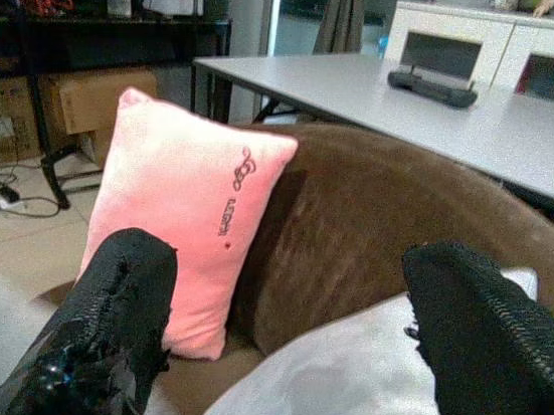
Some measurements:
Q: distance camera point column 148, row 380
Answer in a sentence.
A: Point column 148, row 380 sits about 2.9 inches away.
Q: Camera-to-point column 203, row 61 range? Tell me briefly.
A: Estimated at 40.0 inches.
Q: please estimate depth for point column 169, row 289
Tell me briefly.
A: Approximately 3.7 inches.
